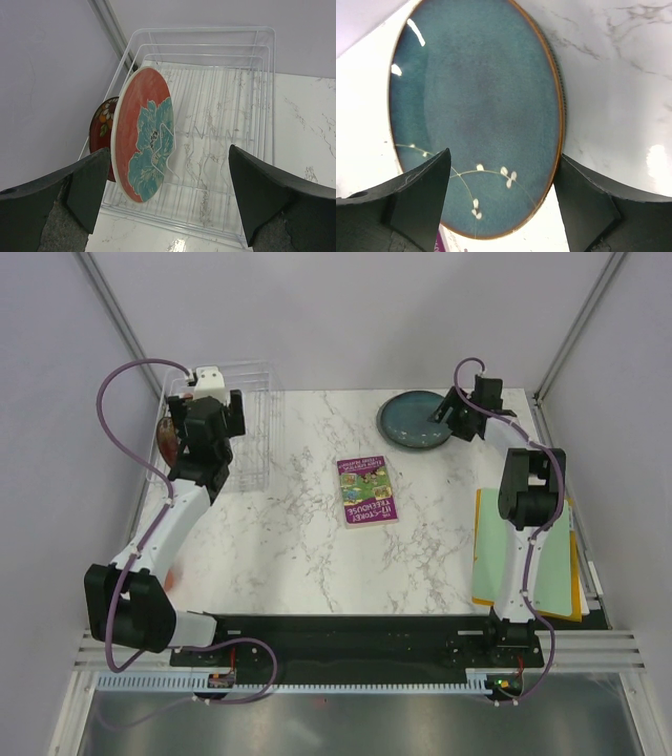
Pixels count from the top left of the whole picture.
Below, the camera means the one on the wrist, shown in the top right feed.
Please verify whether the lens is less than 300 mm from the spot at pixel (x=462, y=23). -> Yep
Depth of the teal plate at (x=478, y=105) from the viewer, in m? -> 0.205 m
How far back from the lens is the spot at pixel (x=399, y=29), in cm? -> 26.3 cm
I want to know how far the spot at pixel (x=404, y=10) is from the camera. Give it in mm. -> 253 mm
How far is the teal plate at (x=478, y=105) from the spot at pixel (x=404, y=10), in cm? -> 16.5 cm
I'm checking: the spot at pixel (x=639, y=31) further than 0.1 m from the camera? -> Yep
